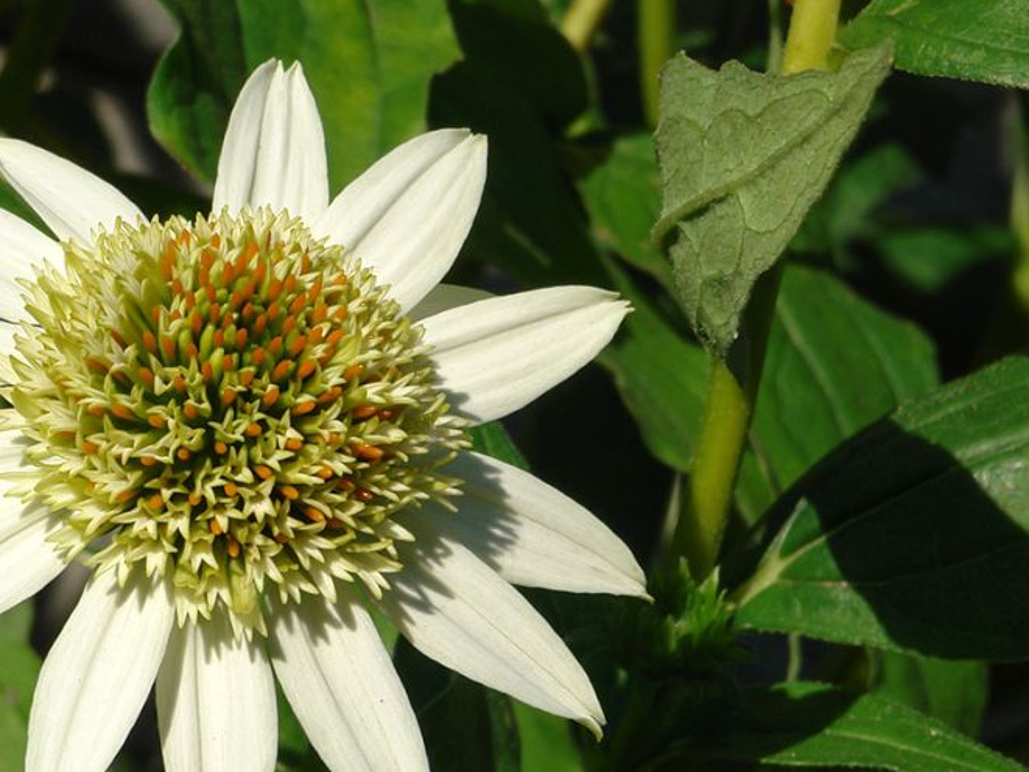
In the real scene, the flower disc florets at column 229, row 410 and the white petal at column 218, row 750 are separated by 30 mm, point to point.
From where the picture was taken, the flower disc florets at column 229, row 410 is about 238 mm away.
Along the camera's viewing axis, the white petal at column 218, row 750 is 224 mm out.
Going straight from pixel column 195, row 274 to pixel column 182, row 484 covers 18 mm.
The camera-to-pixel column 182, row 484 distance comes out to 236 mm.
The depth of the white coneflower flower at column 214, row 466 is 238 mm.
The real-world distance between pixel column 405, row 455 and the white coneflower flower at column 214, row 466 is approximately 16 mm.
